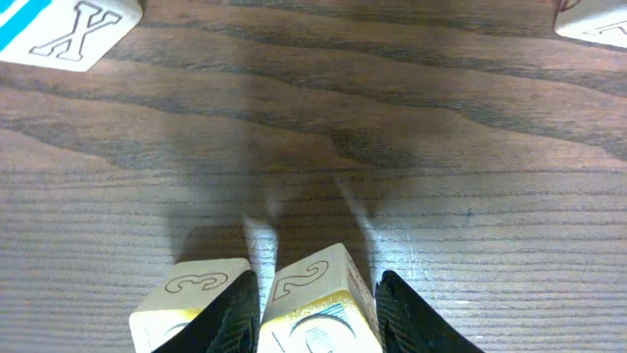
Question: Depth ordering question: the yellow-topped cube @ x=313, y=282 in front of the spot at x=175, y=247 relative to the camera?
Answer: yes

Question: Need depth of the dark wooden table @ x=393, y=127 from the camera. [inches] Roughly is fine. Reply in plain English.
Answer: The dark wooden table @ x=393, y=127 lies at roughly 4 in from the camera.

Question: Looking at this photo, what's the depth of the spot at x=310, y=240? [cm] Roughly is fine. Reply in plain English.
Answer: The range from the camera to the spot at x=310, y=240 is 12 cm.

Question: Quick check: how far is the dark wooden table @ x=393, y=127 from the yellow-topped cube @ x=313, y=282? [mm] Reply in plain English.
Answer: In the real scene, the dark wooden table @ x=393, y=127 and the yellow-topped cube @ x=313, y=282 are separated by 56 mm, point to point.

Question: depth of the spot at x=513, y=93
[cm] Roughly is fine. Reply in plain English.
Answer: Looking through the camera, the spot at x=513, y=93 is about 10 cm away.

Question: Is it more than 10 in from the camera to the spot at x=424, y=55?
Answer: no

